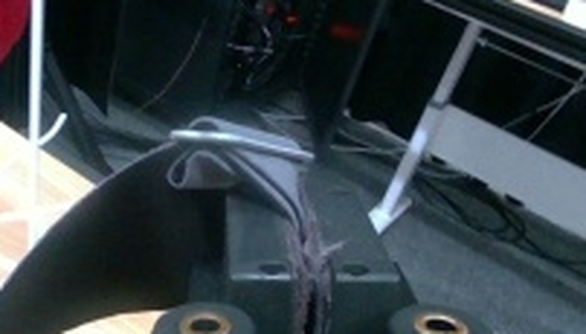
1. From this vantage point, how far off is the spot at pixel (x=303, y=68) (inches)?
89.3 in
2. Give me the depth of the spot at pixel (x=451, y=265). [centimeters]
179.7 cm
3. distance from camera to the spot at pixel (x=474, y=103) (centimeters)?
186.7 cm
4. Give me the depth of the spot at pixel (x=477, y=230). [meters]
1.987 m
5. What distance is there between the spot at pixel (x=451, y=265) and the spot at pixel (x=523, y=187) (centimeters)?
29.5 cm
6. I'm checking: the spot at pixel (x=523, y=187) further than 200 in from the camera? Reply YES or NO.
NO
